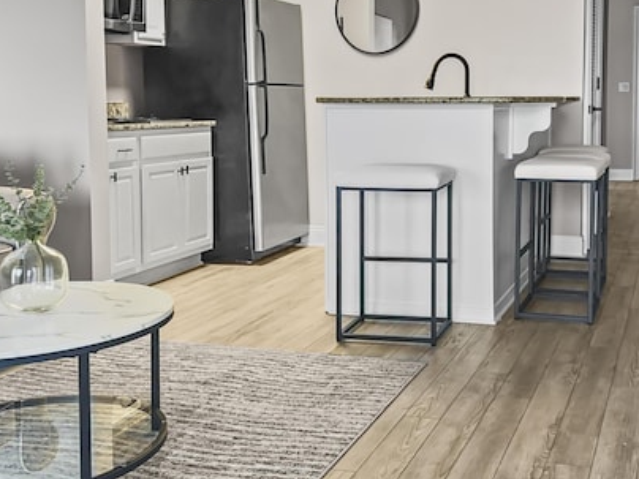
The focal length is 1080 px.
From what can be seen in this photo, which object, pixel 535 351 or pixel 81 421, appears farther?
pixel 535 351

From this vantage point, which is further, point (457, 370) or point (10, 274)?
point (457, 370)

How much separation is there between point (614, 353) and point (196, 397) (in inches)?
69.0

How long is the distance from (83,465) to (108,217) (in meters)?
2.70

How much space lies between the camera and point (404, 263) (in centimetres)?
489

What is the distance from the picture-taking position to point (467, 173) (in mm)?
4836

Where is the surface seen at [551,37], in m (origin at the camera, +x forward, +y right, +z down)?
(6.95, 1.48, -1.30)

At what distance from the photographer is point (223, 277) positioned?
631cm

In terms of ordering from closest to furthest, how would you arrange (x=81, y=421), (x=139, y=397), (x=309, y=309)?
1. (x=81, y=421)
2. (x=139, y=397)
3. (x=309, y=309)

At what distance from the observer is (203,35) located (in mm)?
6729

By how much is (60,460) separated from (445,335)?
7.02 ft

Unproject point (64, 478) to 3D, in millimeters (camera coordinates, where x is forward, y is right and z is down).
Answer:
(2778, -664, 621)

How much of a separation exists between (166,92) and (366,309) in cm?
255

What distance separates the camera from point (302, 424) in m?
3.39

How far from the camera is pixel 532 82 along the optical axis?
23.1 ft

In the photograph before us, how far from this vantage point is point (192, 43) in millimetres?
6769

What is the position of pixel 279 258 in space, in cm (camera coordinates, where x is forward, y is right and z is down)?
(702, -26, 12)

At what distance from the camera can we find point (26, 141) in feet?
16.6

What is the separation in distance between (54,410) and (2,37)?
7.64 feet

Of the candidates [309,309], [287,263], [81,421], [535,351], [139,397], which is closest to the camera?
[81,421]

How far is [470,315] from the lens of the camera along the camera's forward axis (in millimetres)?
4915

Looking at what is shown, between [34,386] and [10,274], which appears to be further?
[34,386]

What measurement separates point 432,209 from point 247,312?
1.22m
